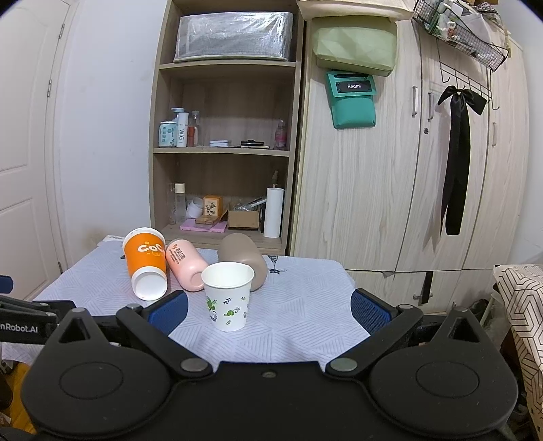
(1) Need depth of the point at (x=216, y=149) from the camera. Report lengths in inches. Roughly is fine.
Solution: Estimated at 30in.
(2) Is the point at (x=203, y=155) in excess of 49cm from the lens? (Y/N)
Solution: Y
